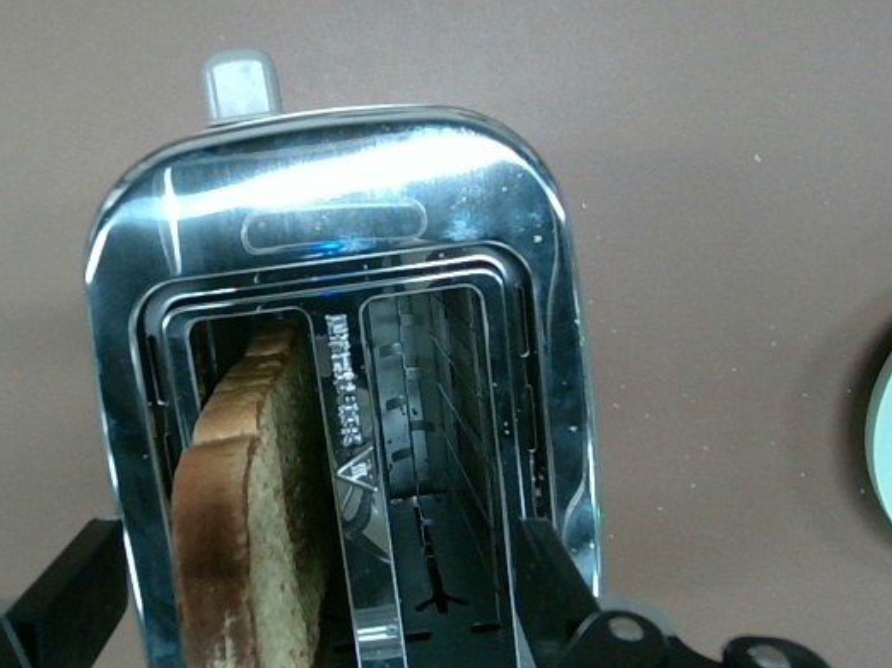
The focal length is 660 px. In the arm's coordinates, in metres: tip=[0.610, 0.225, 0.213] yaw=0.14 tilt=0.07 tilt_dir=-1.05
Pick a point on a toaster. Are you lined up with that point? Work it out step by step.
Toaster: at (402, 231)
Spot straight below the gripper: (327, 461)
Error right in the image ≈ 0.024 m
Error up in the image ≈ 0.070 m
Image right, in the arm's axes = (cos(yaw), sin(yaw)) = (cos(0.14), sin(0.14)) = (0.990, 0.140)
Image up, in the arm's axes = (-sin(yaw), cos(yaw)) = (-0.140, 0.990)
Move = error right × image right + error up × image up = 0.024 × (0.990, 0.140) + 0.070 × (-0.140, 0.990) = (0.014, 0.073) m
Target = tip + move = (0.610, 0.225) + (0.014, 0.073) = (0.624, 0.298) m
Distance to move = √(0.014² + 0.073²) = 0.074 m
Lined up (within 0.02 m)? 0.074 ≥ 0.02, so no
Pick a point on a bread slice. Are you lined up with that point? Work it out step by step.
Bread slice: at (253, 527)
Spot straight below the gripper: (327, 461)
Error right in the image ≈ -0.018 m
Error up in the image ≈ -0.001 m
Image right, in the arm's axes = (cos(yaw), sin(yaw)) = (cos(0.14), sin(0.14)) = (0.990, 0.140)
Image up, in the arm's axes = (-sin(yaw), cos(yaw)) = (-0.140, 0.990)
Move = error right × image right + error up × image up = -0.018 × (0.990, 0.140) + (-0.001) × (-0.140, 0.990) = (-0.018, -0.004) m
Target = tip + move = (0.610, 0.225) + (-0.018, -0.004) = (0.592, 0.221) m
Distance to move = √((-0.018)² + (-0.004)²) = 0.018 m
Lined up (within 0.02 m)? 0.018 < 0.02, so yes
